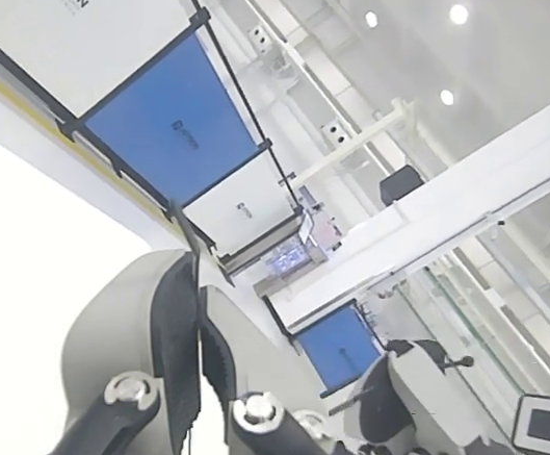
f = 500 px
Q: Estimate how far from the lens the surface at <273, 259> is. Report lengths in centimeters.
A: 487.4 centimeters
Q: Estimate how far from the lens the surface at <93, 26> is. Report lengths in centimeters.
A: 204.5 centimeters
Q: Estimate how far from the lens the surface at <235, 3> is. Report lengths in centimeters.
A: 605.1 centimeters
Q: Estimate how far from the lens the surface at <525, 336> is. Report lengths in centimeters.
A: 544.0 centimeters
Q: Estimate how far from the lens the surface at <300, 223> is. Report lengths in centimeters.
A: 463.1 centimeters
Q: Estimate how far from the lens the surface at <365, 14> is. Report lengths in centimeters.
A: 571.8 centimeters
